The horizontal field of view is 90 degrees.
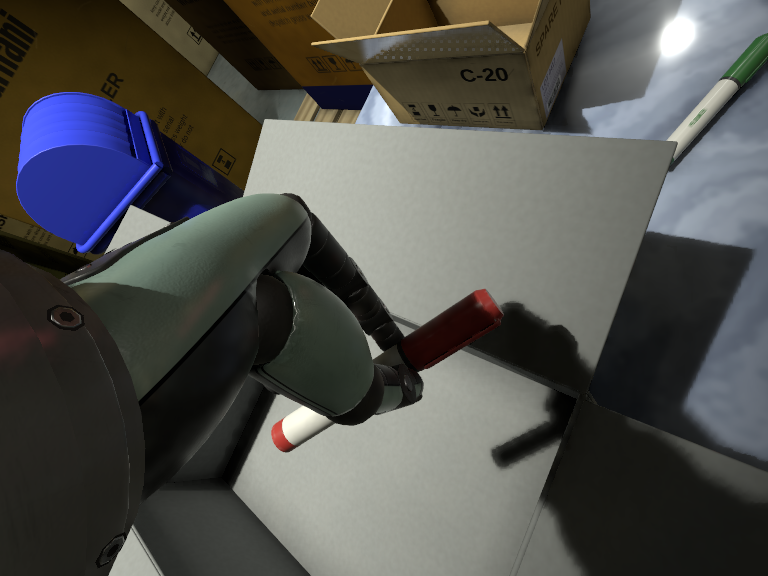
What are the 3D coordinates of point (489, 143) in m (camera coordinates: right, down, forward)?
(0.070, -0.096, 0.253)

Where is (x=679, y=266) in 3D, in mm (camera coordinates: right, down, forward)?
(248, -18, 320)

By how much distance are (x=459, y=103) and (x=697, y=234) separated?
271 mm

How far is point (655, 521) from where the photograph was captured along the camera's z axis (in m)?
0.155

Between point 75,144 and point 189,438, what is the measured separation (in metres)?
1.088

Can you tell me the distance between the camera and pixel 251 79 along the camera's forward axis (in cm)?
219.0

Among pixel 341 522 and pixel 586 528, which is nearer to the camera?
pixel 586 528

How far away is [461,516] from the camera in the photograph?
33.9 centimetres

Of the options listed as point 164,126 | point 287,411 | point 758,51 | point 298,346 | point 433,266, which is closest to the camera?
point 298,346

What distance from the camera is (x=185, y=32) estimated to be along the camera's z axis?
2538 millimetres

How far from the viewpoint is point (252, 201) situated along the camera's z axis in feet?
0.364

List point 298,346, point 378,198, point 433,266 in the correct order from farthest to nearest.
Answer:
point 378,198, point 433,266, point 298,346

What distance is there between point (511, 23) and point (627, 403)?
46.5 centimetres

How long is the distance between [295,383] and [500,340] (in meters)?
0.167

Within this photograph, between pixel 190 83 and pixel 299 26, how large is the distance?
25.11 inches

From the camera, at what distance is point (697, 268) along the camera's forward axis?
31.3 cm

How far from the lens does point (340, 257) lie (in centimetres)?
15.7

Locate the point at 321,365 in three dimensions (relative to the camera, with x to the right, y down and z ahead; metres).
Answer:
(-0.016, 0.019, 0.095)

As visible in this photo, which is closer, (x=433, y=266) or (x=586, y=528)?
(x=586, y=528)

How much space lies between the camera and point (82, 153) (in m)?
0.874

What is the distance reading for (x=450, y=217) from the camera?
26.3 cm

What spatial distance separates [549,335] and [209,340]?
7.76 inches
